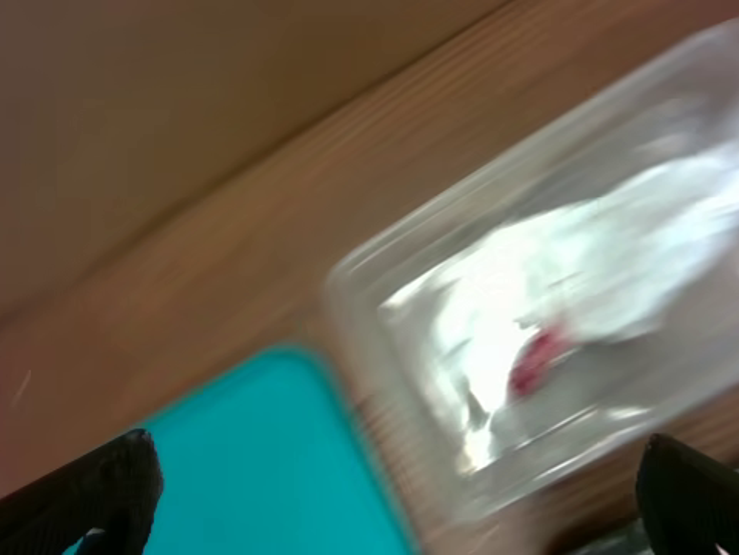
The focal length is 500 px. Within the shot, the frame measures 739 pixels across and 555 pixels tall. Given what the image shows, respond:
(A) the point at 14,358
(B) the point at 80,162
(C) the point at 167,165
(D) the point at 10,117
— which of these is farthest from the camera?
(A) the point at 14,358

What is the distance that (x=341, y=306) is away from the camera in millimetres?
451

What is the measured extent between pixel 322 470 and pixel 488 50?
410mm

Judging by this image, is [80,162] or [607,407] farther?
[80,162]

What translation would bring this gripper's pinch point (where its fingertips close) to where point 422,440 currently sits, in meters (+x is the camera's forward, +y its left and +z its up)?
(0.310, -0.039, -0.098)

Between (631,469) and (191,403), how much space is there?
375mm

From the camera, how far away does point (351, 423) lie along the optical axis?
42.4cm

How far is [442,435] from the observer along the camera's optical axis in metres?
0.400

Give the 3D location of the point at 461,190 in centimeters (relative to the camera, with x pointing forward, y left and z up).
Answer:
(42.2, -7.9, 7.4)

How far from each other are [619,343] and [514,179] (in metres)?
0.155

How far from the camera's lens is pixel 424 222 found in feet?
1.415

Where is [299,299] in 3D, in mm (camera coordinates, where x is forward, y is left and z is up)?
(465, 64, -21)

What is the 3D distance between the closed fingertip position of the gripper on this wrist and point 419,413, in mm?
324

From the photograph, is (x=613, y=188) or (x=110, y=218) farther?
(x=110, y=218)

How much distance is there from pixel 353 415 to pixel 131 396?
22.7 cm

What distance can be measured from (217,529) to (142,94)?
0.364 meters

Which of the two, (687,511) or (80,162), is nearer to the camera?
(687,511)

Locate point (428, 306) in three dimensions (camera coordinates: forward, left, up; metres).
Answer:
(0.419, -0.050, -0.024)

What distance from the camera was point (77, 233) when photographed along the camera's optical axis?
491 millimetres

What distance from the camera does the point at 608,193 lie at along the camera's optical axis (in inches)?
15.49

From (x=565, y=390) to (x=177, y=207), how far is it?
0.409 metres

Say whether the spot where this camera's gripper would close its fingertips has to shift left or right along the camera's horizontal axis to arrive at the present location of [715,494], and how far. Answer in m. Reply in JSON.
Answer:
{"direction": "right", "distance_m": 0.046}

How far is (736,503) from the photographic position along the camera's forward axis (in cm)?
6.6

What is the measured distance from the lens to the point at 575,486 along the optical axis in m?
0.365

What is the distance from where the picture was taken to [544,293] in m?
0.374

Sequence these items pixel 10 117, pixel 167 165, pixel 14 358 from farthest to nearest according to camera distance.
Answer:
1. pixel 14 358
2. pixel 167 165
3. pixel 10 117

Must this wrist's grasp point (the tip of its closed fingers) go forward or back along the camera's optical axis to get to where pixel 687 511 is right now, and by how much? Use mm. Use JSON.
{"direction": "back", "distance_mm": 18}
